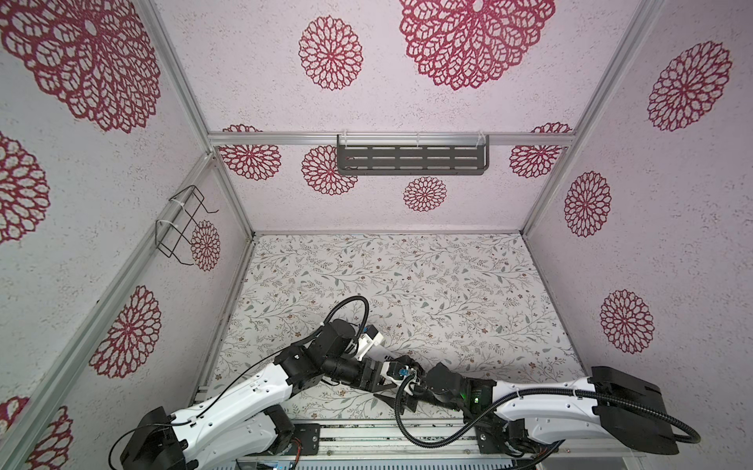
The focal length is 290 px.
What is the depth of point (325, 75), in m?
0.821
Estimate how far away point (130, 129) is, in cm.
66.4
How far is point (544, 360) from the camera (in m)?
0.892
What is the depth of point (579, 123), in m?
0.913
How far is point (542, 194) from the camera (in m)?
1.122
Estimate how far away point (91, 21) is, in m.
0.575
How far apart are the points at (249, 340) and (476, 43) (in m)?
1.074
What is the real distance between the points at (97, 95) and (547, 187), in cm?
130.3
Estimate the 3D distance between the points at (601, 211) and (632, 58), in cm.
39.9
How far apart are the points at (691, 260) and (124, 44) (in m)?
1.331
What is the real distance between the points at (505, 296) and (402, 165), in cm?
58.6
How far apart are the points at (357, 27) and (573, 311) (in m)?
1.088
